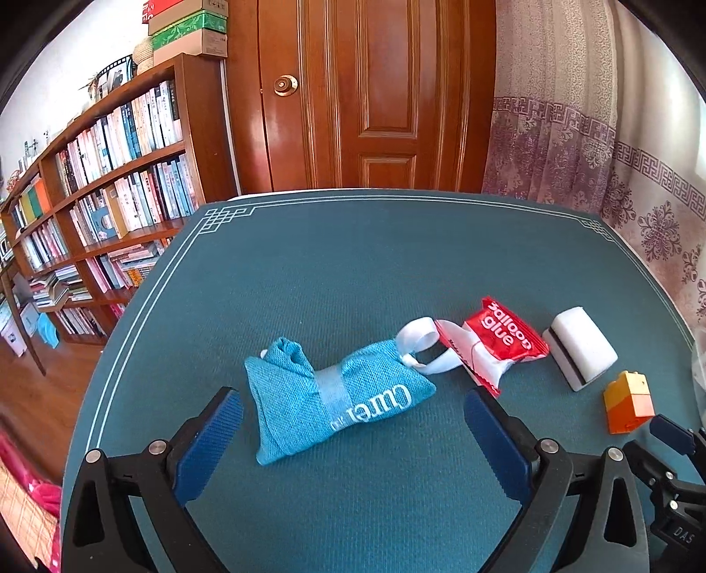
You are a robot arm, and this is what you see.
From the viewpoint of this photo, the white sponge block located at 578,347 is 14.8 centimeters away.
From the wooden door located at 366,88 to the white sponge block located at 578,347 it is 83.5 centimeters.
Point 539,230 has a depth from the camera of 31.5 centimeters.
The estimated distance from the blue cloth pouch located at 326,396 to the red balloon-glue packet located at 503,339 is 12.0 centimeters.
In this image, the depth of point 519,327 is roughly 17.1 centimeters.
